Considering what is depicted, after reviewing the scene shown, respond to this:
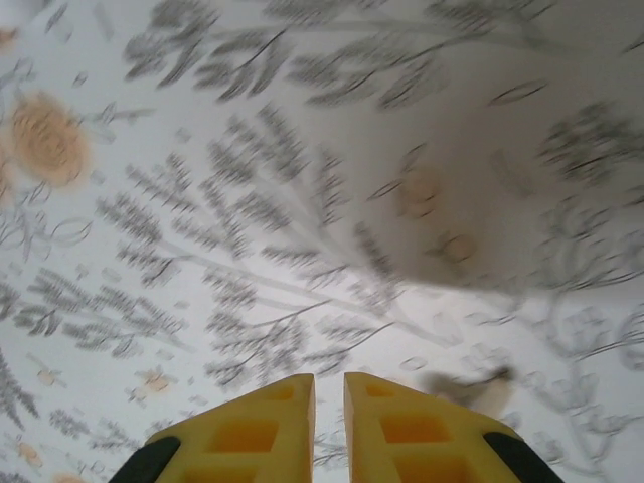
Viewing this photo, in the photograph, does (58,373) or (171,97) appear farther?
(58,373)

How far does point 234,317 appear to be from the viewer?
0.135 m

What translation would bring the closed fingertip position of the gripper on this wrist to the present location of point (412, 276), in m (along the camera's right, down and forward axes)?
(0.024, -0.026, 0.019)

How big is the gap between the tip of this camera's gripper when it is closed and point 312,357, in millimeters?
41

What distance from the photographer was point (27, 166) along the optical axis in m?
0.134

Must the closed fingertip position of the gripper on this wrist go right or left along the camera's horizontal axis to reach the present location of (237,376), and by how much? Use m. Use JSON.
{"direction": "left", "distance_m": 0.034}

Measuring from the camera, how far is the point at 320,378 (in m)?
0.136

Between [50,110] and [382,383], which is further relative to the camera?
[50,110]

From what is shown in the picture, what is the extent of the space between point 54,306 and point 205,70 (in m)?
0.120

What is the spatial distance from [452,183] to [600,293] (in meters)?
0.048

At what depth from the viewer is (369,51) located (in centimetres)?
9.3

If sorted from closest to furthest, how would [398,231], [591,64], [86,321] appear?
[591,64] → [398,231] → [86,321]

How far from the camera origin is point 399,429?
72 mm

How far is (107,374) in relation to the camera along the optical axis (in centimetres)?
16.7

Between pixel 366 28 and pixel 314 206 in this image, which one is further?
pixel 314 206

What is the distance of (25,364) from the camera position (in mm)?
181

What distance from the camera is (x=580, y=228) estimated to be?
9.5 centimetres

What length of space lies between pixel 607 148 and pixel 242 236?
98 millimetres

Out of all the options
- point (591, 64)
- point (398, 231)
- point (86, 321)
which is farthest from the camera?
point (86, 321)

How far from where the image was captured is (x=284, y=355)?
0.136 m

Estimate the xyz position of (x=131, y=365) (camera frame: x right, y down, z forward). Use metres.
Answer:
(-0.080, 0.051, 0.161)

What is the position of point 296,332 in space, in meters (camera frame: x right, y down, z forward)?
(-0.010, 0.030, 0.131)

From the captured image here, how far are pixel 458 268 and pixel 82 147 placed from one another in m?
0.122

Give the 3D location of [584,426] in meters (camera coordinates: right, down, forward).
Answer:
(0.077, 0.055, 0.116)

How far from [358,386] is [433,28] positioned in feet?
0.262

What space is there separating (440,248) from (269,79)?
0.063 m

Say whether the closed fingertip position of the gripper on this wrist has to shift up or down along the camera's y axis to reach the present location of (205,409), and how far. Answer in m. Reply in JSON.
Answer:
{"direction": "down", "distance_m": 0.033}
